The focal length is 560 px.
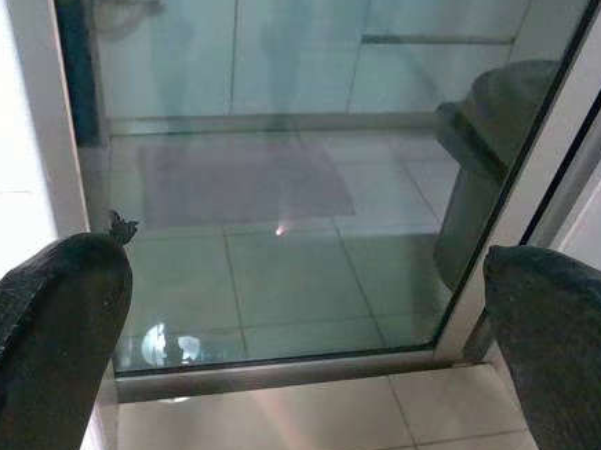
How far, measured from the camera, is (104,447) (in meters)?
0.735

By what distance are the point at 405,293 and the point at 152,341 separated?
0.437m

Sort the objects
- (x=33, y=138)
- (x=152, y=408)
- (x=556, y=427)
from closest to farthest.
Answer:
(x=556, y=427), (x=33, y=138), (x=152, y=408)

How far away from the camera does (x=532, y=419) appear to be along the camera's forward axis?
0.089 m

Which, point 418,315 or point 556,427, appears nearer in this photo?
point 556,427

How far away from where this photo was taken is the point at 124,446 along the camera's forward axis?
82.8cm

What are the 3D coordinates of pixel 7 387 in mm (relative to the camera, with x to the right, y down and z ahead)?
(-32, 18, 60)

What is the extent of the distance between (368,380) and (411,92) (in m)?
0.450

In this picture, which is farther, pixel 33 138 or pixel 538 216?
pixel 538 216

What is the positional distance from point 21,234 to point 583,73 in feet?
2.135

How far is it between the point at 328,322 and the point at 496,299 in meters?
0.881

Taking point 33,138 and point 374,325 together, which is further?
point 374,325

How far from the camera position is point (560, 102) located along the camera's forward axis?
2.344 feet

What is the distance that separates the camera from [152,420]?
0.853m

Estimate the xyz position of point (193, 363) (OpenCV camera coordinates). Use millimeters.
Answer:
(-172, 223, 897)

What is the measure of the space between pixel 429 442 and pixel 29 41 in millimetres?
764

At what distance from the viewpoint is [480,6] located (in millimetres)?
650

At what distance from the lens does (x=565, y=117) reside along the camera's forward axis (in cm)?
73.6

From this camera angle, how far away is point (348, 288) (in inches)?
37.52

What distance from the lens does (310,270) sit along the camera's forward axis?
900 mm

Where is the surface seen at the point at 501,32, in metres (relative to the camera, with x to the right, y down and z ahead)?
(0.238, -0.230, 0.677)

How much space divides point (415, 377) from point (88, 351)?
2.901 feet

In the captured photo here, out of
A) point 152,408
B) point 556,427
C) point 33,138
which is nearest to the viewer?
point 556,427
